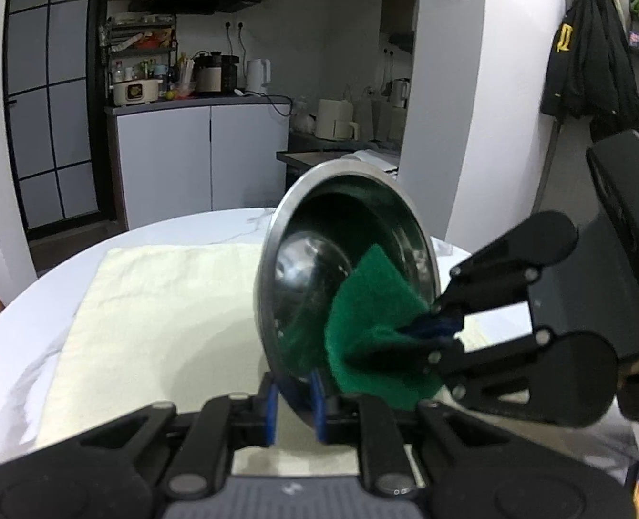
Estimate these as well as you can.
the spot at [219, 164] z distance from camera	1.6 m
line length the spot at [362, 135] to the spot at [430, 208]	0.9 m
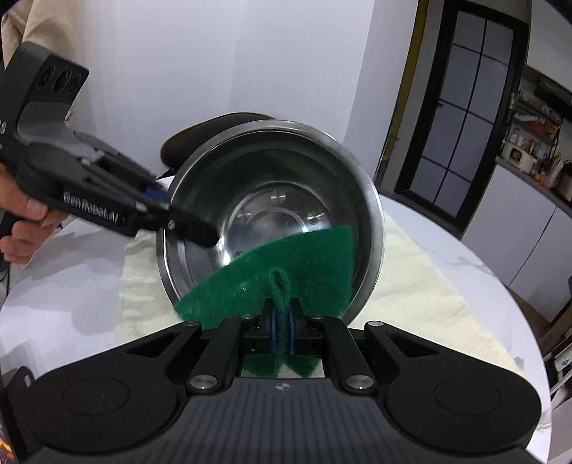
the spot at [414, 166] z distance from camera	1.8 m
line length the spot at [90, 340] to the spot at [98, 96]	0.6 m
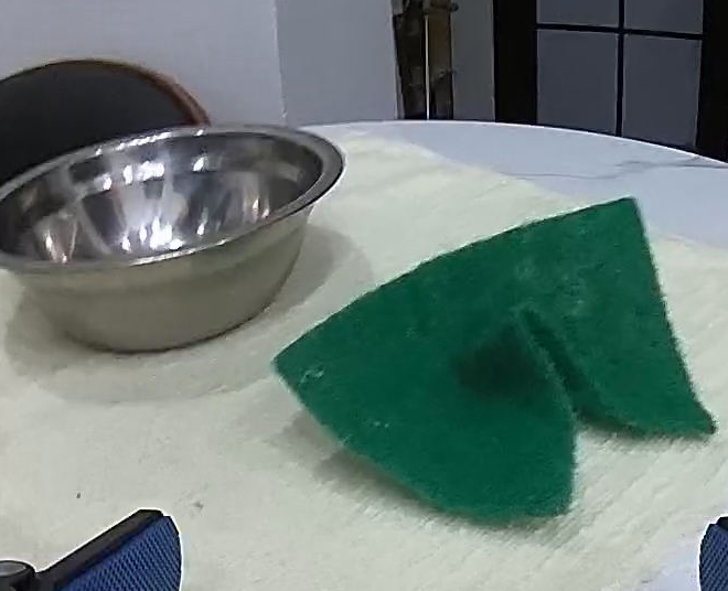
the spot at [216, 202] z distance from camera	0.3 m
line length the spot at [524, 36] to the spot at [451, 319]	2.0 m
